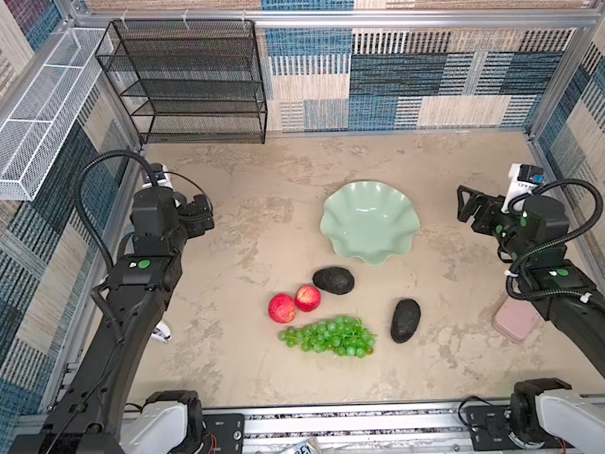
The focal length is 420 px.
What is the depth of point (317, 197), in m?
1.090
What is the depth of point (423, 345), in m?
0.855
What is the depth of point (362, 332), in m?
0.836
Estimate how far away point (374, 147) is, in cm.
119.7
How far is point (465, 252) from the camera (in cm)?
99.0
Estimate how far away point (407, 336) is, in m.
0.833
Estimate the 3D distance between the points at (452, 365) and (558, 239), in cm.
37.1
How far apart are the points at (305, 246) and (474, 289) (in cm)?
39.5
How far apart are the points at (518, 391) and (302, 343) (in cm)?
39.7
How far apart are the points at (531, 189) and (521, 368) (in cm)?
37.7
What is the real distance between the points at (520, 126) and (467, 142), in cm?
20.5
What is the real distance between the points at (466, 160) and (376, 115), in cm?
29.0
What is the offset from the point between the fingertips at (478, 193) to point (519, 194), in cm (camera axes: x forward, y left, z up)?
-11.6, -2.8, 0.3
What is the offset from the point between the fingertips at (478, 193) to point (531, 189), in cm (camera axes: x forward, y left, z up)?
-13.2, -4.1, 1.1
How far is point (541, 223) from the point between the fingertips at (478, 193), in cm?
22.5
